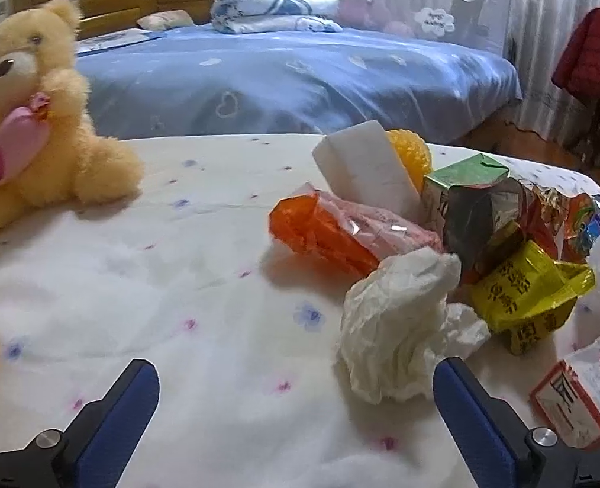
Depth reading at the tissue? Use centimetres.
13.8 cm
